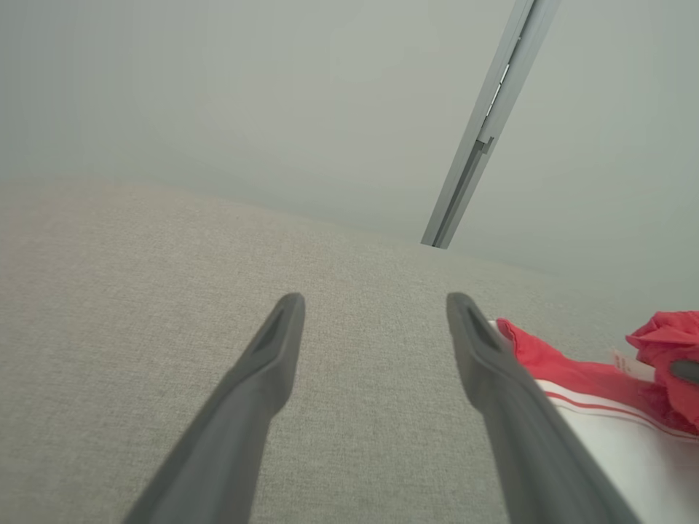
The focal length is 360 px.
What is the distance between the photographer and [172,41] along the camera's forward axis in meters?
0.623

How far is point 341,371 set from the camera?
242 mm

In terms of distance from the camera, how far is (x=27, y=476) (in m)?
0.154

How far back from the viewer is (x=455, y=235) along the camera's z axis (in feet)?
2.686

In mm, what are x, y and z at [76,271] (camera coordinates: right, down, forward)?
(-198, 7, 273)

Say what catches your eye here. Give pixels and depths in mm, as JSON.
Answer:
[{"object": "garment", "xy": [687, 407], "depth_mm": 197}]

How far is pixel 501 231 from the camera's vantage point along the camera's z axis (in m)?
0.814

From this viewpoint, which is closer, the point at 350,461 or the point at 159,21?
the point at 350,461

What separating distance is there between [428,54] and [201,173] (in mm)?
481

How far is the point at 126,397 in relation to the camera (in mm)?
195

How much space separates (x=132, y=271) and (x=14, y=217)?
135 millimetres

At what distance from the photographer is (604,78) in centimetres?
64.8

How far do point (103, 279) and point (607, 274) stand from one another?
1044 mm

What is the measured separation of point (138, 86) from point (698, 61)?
3.450 feet

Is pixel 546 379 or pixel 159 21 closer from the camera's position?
pixel 546 379

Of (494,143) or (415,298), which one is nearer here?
(415,298)

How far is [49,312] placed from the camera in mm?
234

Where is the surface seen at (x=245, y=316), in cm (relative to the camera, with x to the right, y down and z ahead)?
(-7.6, 4.0, 27.0)
